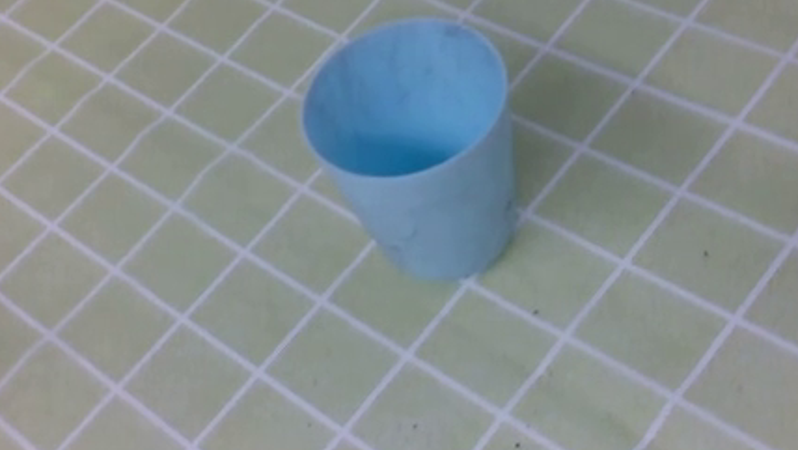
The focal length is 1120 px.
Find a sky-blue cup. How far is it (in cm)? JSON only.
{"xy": [407, 107], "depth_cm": 47.8}
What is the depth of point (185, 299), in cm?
53.0
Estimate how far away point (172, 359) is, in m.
0.514
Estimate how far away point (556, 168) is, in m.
0.511
